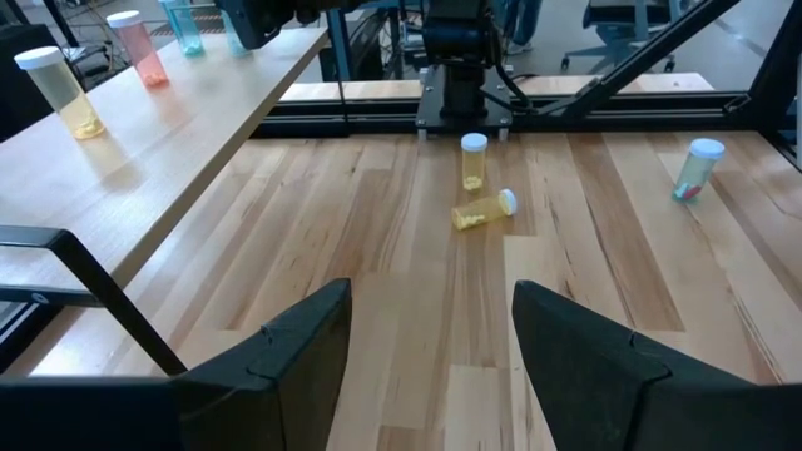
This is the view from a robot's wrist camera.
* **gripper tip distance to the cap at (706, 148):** 39cm
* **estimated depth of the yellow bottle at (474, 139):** 42cm
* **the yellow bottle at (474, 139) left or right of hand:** Right
